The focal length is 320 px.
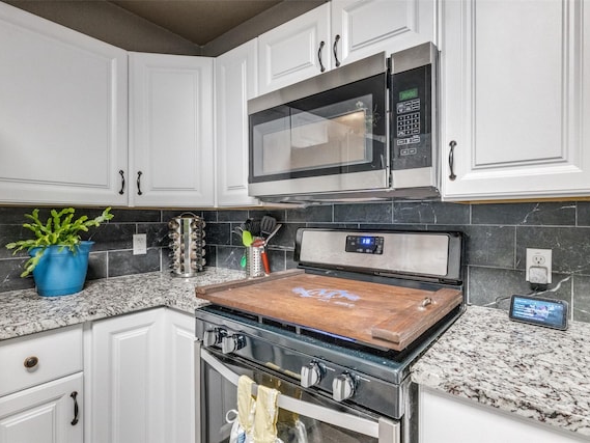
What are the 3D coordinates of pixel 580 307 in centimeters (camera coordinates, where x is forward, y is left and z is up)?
(102, -93, -28)

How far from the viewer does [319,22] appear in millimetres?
1282

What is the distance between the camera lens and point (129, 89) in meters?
1.68

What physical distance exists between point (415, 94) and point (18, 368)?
5.21 feet

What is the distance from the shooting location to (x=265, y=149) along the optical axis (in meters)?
1.40

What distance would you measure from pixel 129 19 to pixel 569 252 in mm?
2473

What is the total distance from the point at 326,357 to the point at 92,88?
1.59 meters

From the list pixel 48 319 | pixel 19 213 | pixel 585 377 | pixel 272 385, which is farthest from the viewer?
pixel 19 213

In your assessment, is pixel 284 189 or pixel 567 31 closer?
pixel 567 31

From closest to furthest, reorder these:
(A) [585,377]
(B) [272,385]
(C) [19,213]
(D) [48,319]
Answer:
(A) [585,377] → (B) [272,385] → (D) [48,319] → (C) [19,213]

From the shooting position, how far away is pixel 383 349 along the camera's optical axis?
2.53ft

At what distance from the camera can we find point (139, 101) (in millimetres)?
1695

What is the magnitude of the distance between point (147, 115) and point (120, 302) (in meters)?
0.95

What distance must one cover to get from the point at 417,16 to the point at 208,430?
1639 millimetres

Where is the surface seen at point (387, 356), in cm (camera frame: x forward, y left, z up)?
(80, -23, -34)

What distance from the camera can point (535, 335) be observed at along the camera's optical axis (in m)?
0.93

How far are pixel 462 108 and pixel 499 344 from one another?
69cm

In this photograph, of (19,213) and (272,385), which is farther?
(19,213)

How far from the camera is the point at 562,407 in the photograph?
1.92 ft

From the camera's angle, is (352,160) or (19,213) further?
(19,213)

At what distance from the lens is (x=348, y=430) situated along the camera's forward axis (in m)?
0.79

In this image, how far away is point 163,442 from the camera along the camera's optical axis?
4.83 ft

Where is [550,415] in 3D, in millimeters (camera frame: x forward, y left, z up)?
(586, -476, -362)
